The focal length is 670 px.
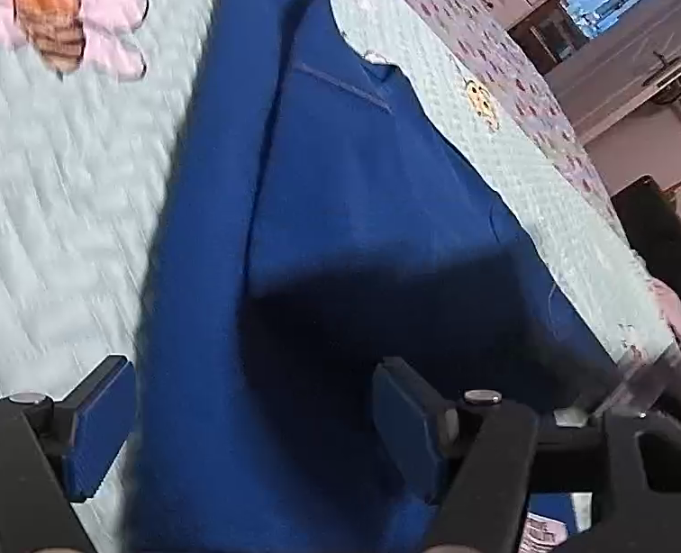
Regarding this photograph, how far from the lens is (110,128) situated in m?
0.275

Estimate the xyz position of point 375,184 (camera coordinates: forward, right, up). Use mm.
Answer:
(418, 22, 57)

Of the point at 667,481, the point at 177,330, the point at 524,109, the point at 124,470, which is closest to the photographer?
the point at 667,481

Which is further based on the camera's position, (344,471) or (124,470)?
(344,471)

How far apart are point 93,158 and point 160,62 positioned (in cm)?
10.3

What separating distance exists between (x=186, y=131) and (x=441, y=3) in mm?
1019

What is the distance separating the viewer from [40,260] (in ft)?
0.685

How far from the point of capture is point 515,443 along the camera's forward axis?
9.3 cm

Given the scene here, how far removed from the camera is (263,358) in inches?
10.22

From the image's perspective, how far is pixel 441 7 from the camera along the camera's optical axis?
1166mm

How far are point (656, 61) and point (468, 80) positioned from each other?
225.3 cm

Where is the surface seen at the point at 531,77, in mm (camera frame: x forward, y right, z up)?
(1537, 476, 469)

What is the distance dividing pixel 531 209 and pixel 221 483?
671 mm

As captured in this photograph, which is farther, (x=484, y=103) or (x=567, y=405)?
(x=484, y=103)

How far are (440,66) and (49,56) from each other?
66.2cm

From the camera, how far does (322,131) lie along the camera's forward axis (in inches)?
15.11

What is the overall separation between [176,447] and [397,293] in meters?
0.094

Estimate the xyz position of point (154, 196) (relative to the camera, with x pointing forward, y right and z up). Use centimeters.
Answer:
(27.6, -7.9, 3.3)

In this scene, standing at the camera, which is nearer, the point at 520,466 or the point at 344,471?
the point at 520,466

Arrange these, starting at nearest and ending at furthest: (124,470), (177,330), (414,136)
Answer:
(124,470)
(177,330)
(414,136)

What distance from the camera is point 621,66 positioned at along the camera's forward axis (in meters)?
2.896

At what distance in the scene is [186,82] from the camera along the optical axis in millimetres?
344

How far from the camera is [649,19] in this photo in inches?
116.17
